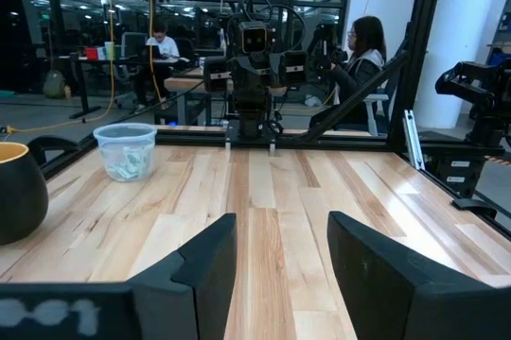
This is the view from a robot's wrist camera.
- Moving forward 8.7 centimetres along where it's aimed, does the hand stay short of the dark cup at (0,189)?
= Yes
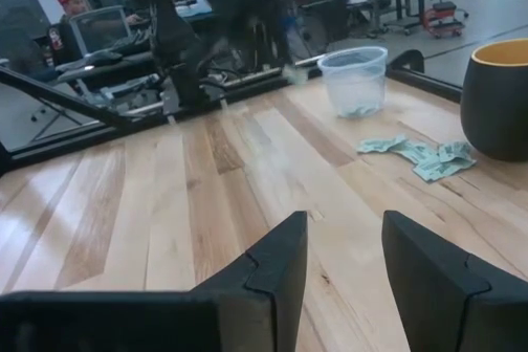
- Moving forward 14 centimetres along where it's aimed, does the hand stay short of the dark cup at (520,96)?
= Yes
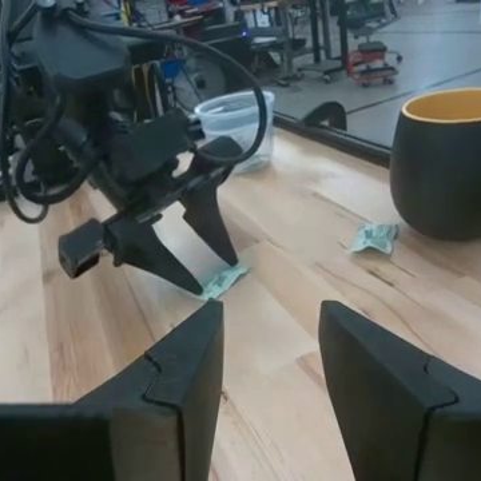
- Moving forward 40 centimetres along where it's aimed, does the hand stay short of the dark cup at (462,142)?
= No
